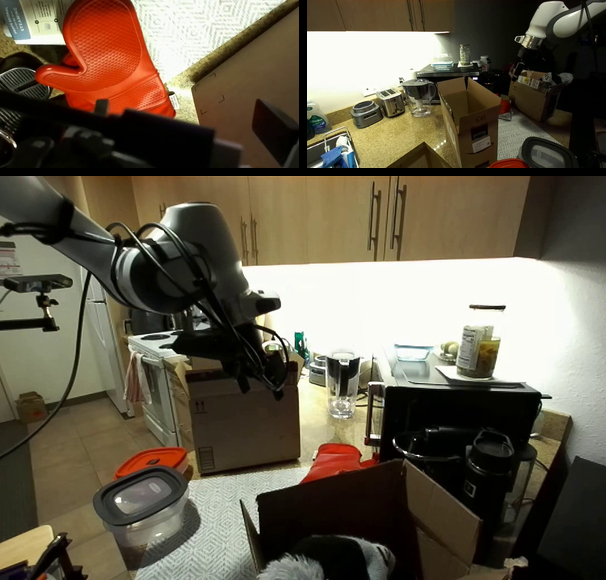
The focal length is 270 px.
Between the white package seen at 41,19 and point 146,30, which is at greater depth? point 146,30
Say which is nearer to the lens: point 185,101 or point 136,19. point 136,19
Find the real distance, not the image one, between point 146,30 and the white package seen at 41,19. [centimeters] 17.9 cm
Looking at this photo, what's the depth of point 191,30 (centimeters)? 48.3 cm
What distance separates point 153,14 from the camera (centimeters)? 46.3 cm
Camera-to-point 47,14 range (centimeters)? 40.9 cm
Estimate depth: point 268,85. [centimeters] 39.8 cm
Could you work out the distance between point 153,14 and point 47,14 (centimeters)? 17.5 cm
